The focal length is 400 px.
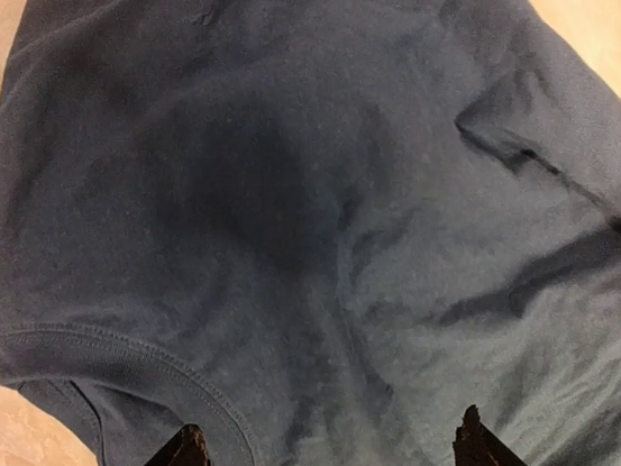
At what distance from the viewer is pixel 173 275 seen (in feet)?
0.445

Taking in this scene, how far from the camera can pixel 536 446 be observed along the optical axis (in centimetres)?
19.2

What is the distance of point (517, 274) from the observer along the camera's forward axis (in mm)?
159

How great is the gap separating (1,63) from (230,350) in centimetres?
14.7

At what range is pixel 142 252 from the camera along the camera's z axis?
13.2cm

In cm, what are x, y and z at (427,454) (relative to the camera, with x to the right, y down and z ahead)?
(5.9, 11.2, 17.4)

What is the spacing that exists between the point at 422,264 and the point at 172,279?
9.5 cm

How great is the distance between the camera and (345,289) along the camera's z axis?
147 millimetres

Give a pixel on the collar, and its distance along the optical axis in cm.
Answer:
[134, 353], 13.8 cm

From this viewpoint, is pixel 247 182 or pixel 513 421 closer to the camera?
pixel 247 182

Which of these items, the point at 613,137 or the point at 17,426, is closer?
the point at 613,137

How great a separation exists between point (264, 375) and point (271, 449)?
0.042m

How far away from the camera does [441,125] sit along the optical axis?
5.54 inches

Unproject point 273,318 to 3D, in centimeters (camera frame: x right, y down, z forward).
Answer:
(-1.4, 3.1, 14.4)

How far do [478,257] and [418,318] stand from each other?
36 mm

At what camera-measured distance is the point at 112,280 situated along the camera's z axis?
13.2 cm

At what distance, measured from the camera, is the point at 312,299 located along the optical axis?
14.5 centimetres

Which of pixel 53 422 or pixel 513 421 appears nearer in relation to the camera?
pixel 53 422
